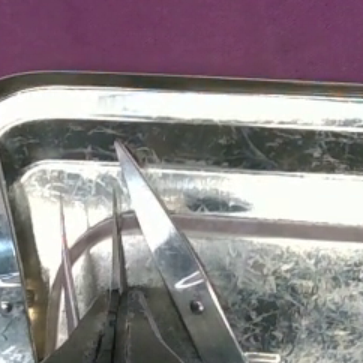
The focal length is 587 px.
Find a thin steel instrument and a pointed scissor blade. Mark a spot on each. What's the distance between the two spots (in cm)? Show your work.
Thin steel instrument: at (116, 234), depth: about 15.9 cm
Pointed scissor blade: at (168, 243), depth: about 15.6 cm
Offset in the image plane: about 1.4 cm
Depth offset = 15.9 - 15.6 = 0.3 cm
Distance = sqrt(offset in the image plane^2 + depth offset^2) = sqrt(1.4^2 + 0.3^2) = 1.4 cm
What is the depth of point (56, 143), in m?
0.161
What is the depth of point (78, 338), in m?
0.107
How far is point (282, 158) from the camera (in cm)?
15.7
